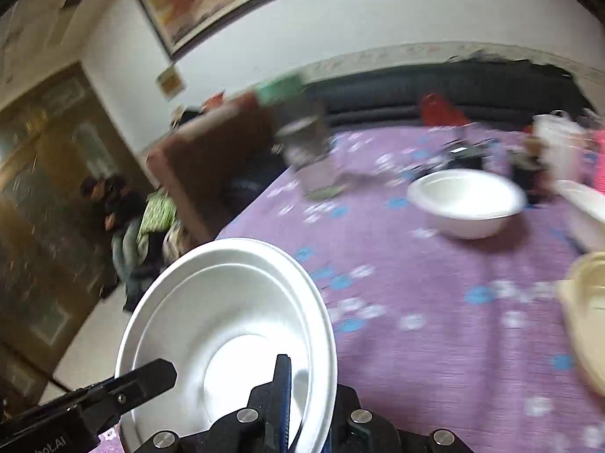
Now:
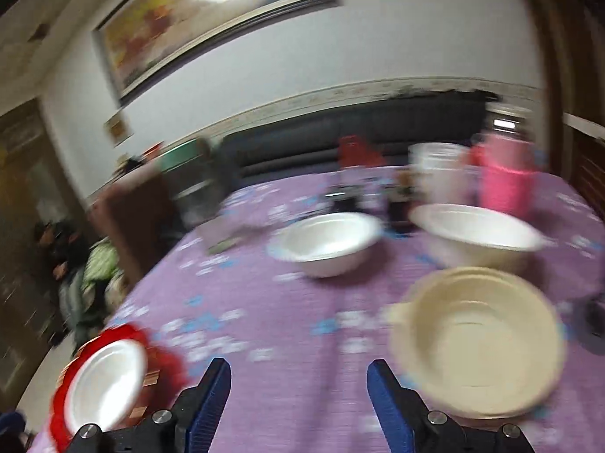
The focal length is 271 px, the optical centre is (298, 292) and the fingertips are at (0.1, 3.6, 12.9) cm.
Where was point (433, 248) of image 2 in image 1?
[574, 226]
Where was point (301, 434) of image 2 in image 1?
[470, 418]
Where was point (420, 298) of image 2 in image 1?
[577, 278]
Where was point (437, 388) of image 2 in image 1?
[601, 372]
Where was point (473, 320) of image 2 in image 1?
out of view
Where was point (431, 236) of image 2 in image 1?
[574, 213]
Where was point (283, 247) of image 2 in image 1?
[420, 199]
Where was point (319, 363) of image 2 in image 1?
[480, 336]
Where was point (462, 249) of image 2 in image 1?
[602, 233]
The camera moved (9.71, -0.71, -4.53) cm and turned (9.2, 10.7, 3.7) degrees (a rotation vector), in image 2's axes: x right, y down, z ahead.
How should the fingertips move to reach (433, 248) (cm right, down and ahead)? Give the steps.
Same point in image 1: (574, 226)
Lens distortion: too large to triangulate
Depth by eye ≈ 26.7 cm
Right of the camera ≈ 14.9 cm
Down from the camera ≈ -4.8 cm
From the fingertips = (right, down, depth) − fingertips = (14.9, -4.8, 26.7) − (0.1, 3.6, 12.9) = (14.8, -8.4, 13.8) cm
Is that point where the fingertips would close? no
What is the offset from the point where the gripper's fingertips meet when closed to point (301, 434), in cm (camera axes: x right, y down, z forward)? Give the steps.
Same point in image 1: (470, 418)
Lens distortion: too large to triangulate
Depth by eye ≈ 20.1 cm
Right of the camera ≈ 0.3 cm
Down from the camera ≈ 11.7 cm
From the fingertips = (right, down, depth) − fingertips = (0.3, 11.7, 20.1) − (0.1, 3.6, 12.9) = (0.2, 8.1, 7.2) cm
Is that point where the fingertips would close? no
